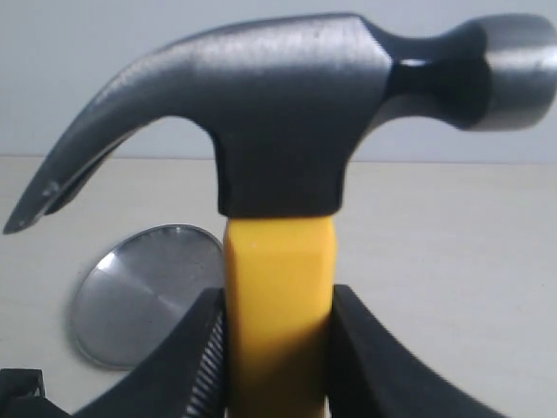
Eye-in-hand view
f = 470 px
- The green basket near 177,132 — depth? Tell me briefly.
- The camera can't see the green basket from here.
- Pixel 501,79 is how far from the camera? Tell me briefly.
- The depth at pixel 501,79 is 83 mm.
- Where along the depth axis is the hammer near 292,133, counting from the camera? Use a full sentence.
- By my estimate, the hammer near 292,133 is 85 mm from the camera.
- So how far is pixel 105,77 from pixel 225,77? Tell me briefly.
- The estimated distance from pixel 225,77 to pixel 105,77 is 669 mm.
